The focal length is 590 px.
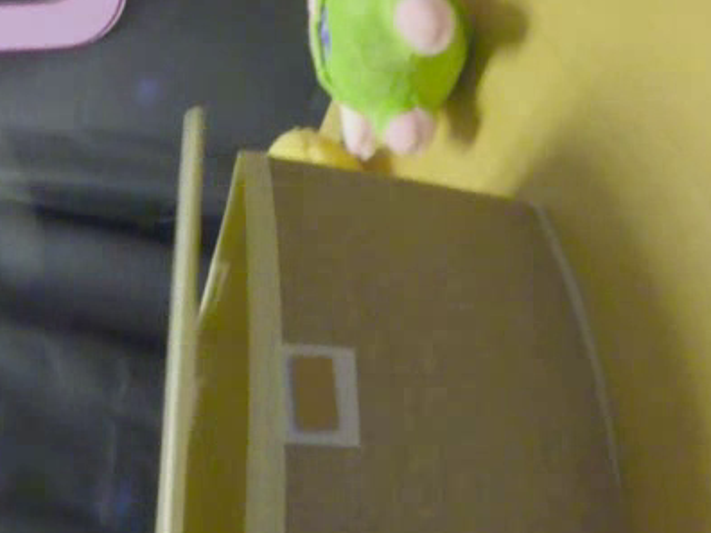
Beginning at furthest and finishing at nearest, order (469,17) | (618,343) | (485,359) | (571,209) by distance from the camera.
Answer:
(469,17) → (571,209) → (618,343) → (485,359)

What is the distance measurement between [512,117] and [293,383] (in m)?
0.268

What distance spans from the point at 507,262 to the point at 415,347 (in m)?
0.084

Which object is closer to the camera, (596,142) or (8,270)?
(596,142)

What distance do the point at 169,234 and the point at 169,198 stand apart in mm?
78

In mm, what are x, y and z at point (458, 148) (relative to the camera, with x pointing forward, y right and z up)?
(426, 80, 100)

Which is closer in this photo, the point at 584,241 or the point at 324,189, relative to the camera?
the point at 324,189

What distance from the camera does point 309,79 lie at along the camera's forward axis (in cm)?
87.1

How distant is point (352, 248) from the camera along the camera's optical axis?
23.1cm

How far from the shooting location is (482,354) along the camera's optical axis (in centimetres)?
22.4

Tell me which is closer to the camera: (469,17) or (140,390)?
(469,17)

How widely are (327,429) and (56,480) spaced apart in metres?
0.752

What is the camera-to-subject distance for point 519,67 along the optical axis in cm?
35.3

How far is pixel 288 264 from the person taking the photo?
0.212 meters

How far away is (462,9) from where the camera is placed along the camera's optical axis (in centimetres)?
39.3

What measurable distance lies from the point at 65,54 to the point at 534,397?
2.832 ft

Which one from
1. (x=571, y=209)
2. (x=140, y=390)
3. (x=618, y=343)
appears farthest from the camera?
(x=140, y=390)

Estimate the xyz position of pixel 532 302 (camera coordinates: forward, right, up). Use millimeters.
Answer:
(260, 81, -15)

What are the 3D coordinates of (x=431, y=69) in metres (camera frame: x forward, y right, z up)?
(0.364, 0.057, 0.146)

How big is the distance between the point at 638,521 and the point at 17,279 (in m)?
1.013

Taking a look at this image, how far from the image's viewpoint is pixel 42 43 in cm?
75.5

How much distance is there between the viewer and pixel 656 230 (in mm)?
246

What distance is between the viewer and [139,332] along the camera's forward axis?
93.8cm
